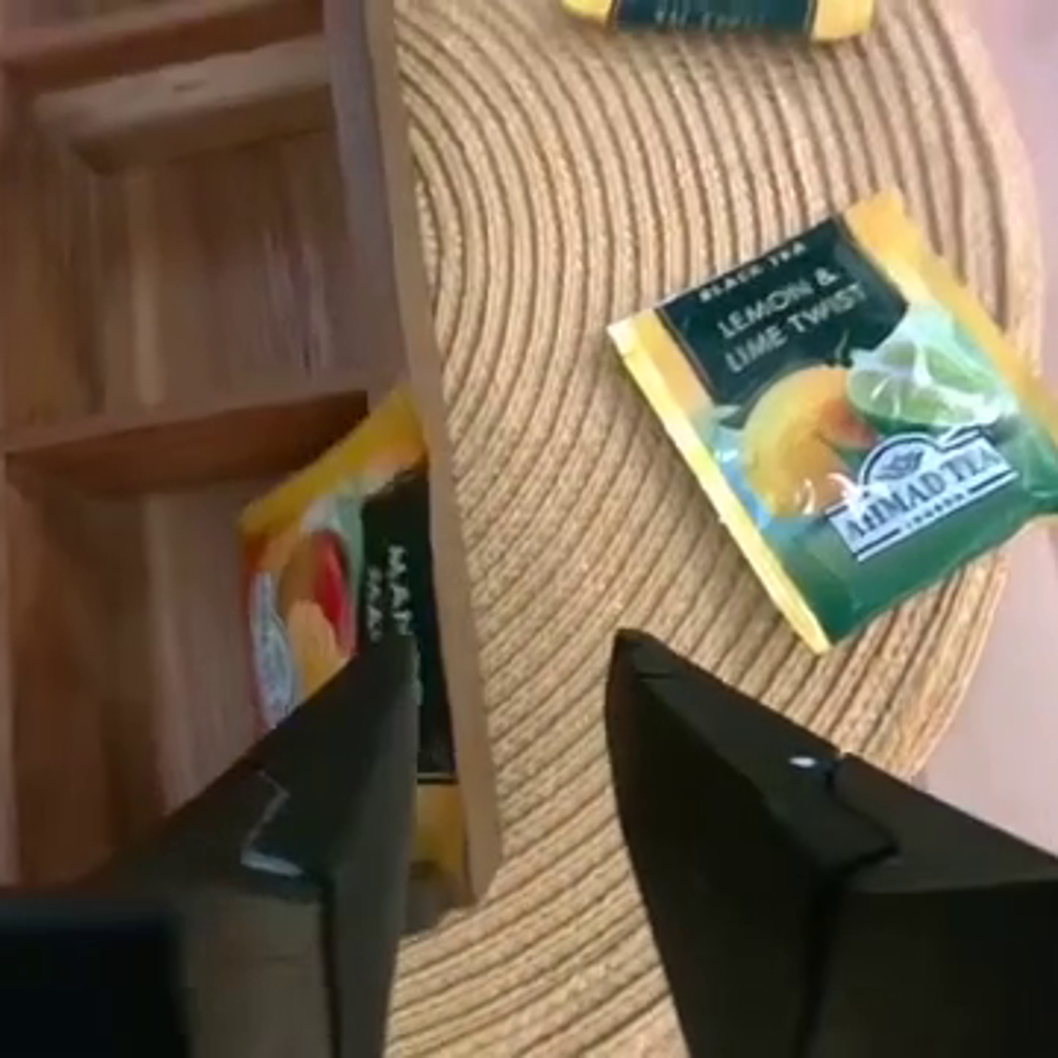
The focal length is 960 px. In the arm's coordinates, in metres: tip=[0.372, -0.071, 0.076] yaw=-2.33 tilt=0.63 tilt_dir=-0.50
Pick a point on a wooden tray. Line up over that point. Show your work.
Wooden tray: at (195, 283)
Where the gripper would land: (565, 715)
Offset right in the picture ≈ -0.077 m
Offset up in the picture ≈ 0.091 m
Picture right, in the arm's axes = (cos(yaw), sin(yaw)) = (cos(-2.33), sin(-2.33)) = (-0.688, -0.725)
Picture up, in the arm's axes = (-sin(yaw), cos(yaw)) = (0.725, -0.688)
Move = offset right × picture right + offset up × picture up = -0.077 × (-0.688, -0.725) + 0.091 × (0.725, -0.688) = (0.119, -0.007) m
New position = tip + move = (0.372, -0.071) + (0.119, -0.007) = (0.491, -0.078) m
Distance to move = √(0.119² + (-0.007)²) = 0.119 m
Lined up before the move (within 0.02 m)? 0.119 ≥ 0.02, so no
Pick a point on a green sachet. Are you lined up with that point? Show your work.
Green sachet: at (883, 445)
Where the gripper would land: (565, 715)
Offset right in the picture ≈ 0.062 m
Offset up in the picture ≈ 0.049 m
Picture right, in the arm's axes = (cos(yaw), sin(yaw)) = (cos(-2.33), sin(-2.33)) = (-0.688, -0.725)
Picture up, in the arm's axes = (-sin(yaw), cos(yaw)) = (0.725, -0.688)
Move = offset right × picture right + offset up × picture up = 0.062 × (-0.688, -0.725) + 0.049 × (0.725, -0.688) = (-0.007, -0.079) m
New position = tip + move = (0.372, -0.071) + (-0.007, -0.079) = (0.365, -0.150) m
Distance to move = √((-0.007)² + (-0.079)²) = 0.079 m
Lined up (within 0.02 m)? 0.079 ≥ 0.02, so no
